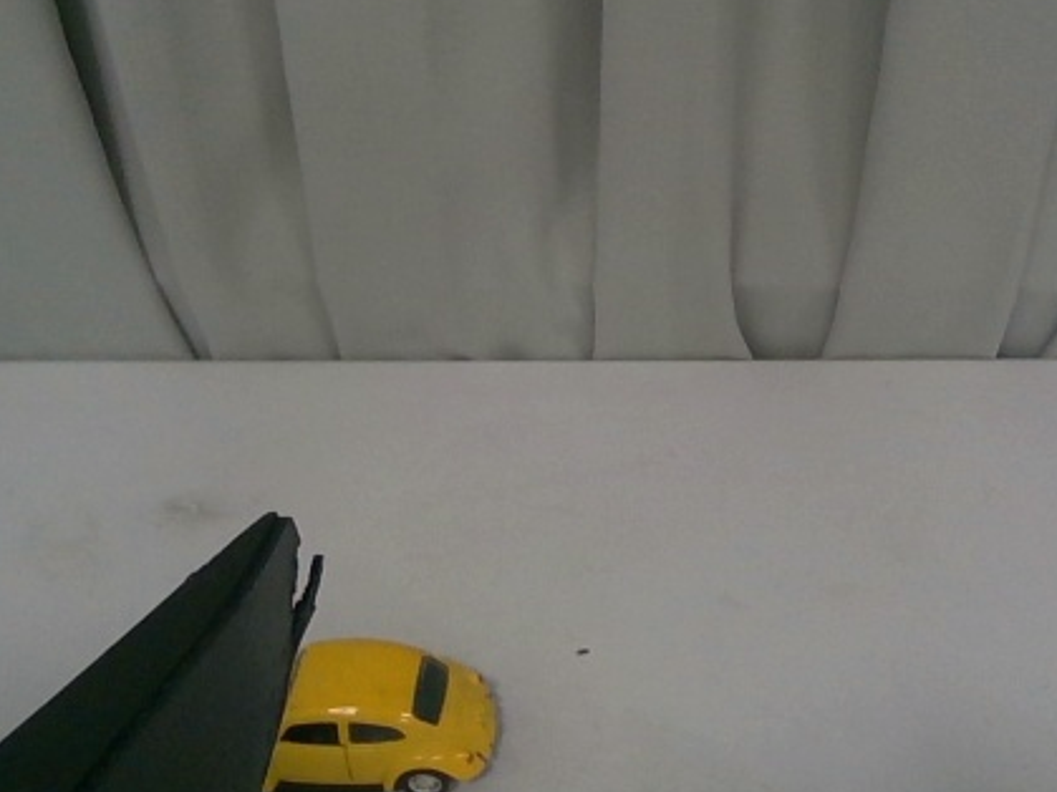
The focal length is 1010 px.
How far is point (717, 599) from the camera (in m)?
0.435
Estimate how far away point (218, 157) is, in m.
0.495
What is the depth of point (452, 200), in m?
0.503
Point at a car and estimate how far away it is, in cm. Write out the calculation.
Pixel: (394, 717)
Edges: (381, 789), (386, 640)
Apparent size = √((386 − 381)² + (789 − 640)²) = 149 px
Actual size ≈ 5.1 cm
Distance from the camera = focal length × actual size ÷ apparent size = 1010 × 5.1 ÷ 149 = 34.6 cm
